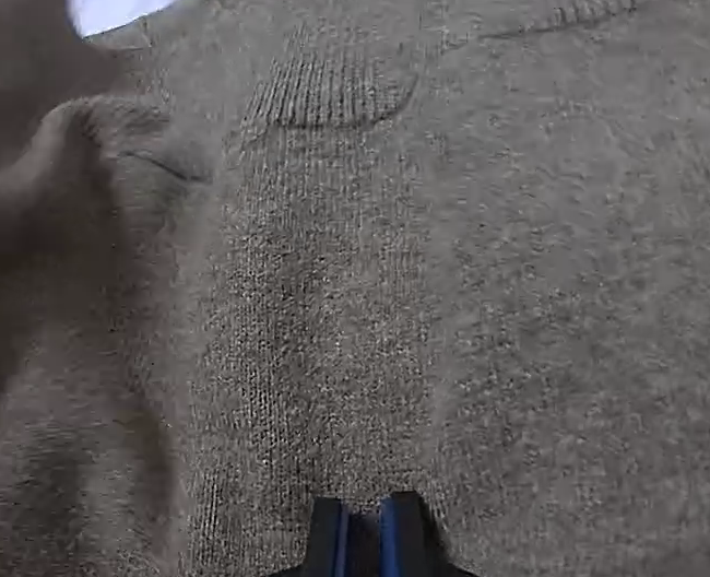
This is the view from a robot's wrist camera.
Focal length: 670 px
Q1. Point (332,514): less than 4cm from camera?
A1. Nope.

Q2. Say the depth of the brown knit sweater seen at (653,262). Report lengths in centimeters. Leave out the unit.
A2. 9.8

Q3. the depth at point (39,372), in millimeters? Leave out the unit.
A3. 128

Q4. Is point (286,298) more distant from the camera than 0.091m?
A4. Yep.

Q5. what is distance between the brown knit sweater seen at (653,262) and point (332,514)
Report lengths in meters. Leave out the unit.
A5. 0.064

